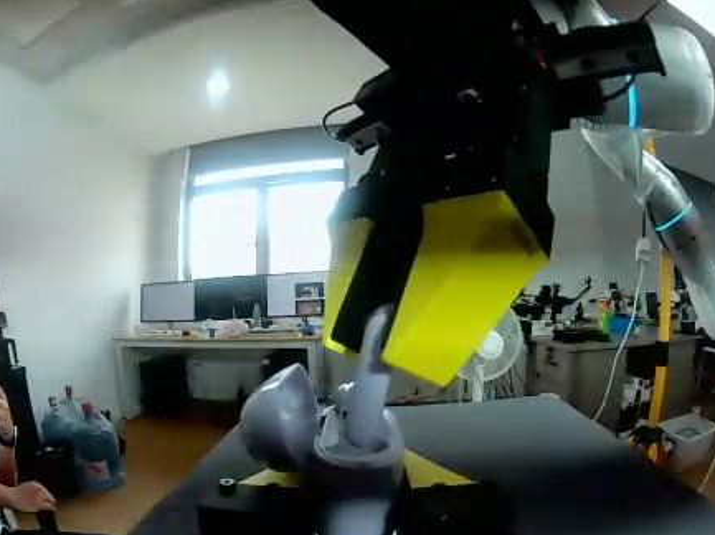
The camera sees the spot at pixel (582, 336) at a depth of 1.4 m.
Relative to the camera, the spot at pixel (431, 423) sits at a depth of 0.6 m.
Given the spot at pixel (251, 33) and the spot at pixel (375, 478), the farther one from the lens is the spot at pixel (251, 33).
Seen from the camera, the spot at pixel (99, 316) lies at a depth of 2.2 m.
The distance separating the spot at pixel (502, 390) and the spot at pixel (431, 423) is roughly 1.7 m.
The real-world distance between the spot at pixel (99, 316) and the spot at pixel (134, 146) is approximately 1.6 m.
